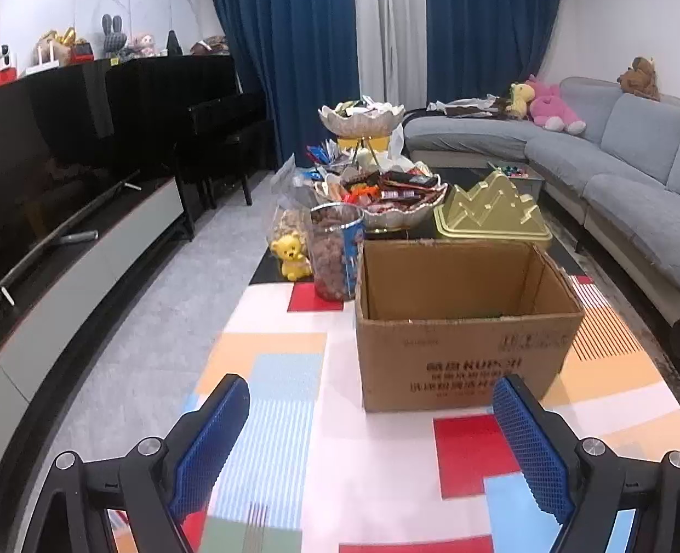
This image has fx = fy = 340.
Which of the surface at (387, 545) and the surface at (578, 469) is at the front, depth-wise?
the surface at (578, 469)

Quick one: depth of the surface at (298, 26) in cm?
212.7 cm

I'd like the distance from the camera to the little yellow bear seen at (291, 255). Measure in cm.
61.6 cm

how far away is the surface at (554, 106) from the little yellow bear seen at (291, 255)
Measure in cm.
234.4 cm

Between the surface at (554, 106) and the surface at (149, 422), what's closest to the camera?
the surface at (149, 422)

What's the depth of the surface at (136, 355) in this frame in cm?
108.1 cm

